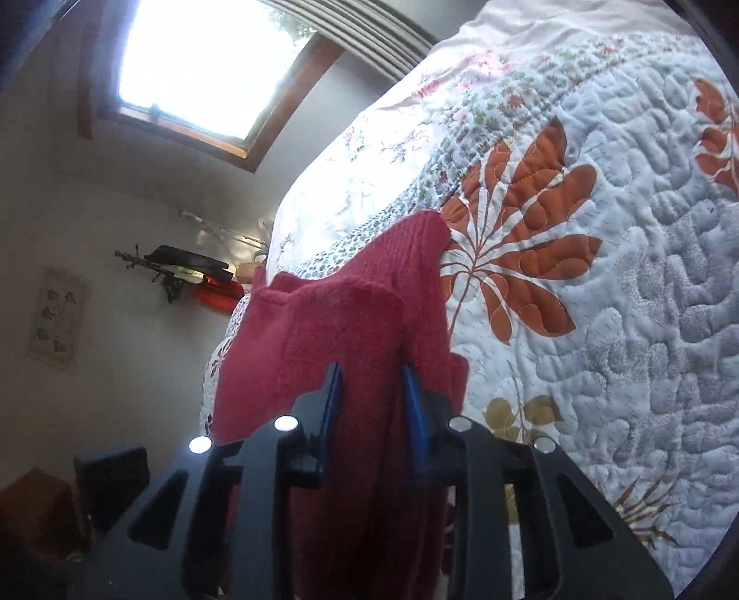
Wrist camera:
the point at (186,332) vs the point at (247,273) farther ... the point at (247,273)
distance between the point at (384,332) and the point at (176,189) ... 2.9 m
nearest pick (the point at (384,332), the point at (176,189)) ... the point at (384,332)
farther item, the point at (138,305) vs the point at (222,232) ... the point at (222,232)
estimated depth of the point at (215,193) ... 2.1 m
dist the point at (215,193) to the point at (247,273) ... 0.9 m
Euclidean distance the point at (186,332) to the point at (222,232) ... 1.1 m
